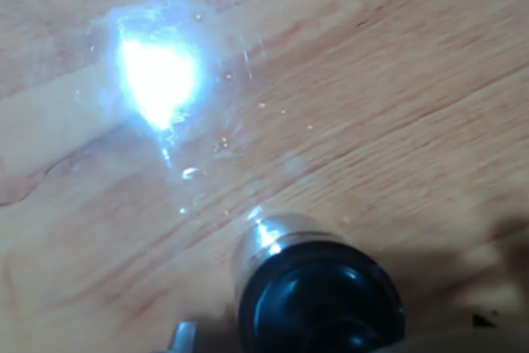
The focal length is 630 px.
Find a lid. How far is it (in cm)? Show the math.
Position in the image: (321, 307)
Edge pixels: (241, 344), (385, 273)
Apparent span = sqrt((385 - 241)^2 + (344 - 273)^2) = 161 px
True span ≈ 6.1 cm
Depth = focal length * true span / apparent span = 630 * 6.1 / 161 = 23.9 cm
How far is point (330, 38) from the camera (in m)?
0.35
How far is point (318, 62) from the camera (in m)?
0.35
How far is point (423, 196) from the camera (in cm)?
35.5
